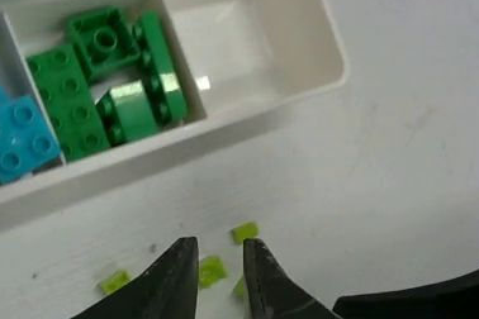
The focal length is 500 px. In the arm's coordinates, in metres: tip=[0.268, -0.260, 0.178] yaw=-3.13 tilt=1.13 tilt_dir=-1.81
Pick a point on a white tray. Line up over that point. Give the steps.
White tray: at (252, 38)
Where the gripper would land: (105, 266)
Gap right in the picture: about 0.095 m
Gap up in the picture: about 0.164 m
Picture right, in the arm's axes = (cos(yaw), sin(yaw)) = (cos(-3.13), sin(-3.13)) = (-1.000, -0.012)
Picture up, in the arm's axes = (-sin(yaw), cos(yaw)) = (0.012, -1.000)
Move = gap right * picture right + gap up * picture up = 0.095 * (-1.000, -0.012) + 0.164 * (0.012, -1.000) = (-0.093, -0.165) m
New position = tip + move = (0.268, -0.260) + (-0.093, -0.165) = (0.175, -0.425) m
Distance to move = sqrt((-0.093)^2 + (-0.165)^2) = 0.189 m
Lined up before moving (within 0.02 m)? 0.189 >= 0.02, so no
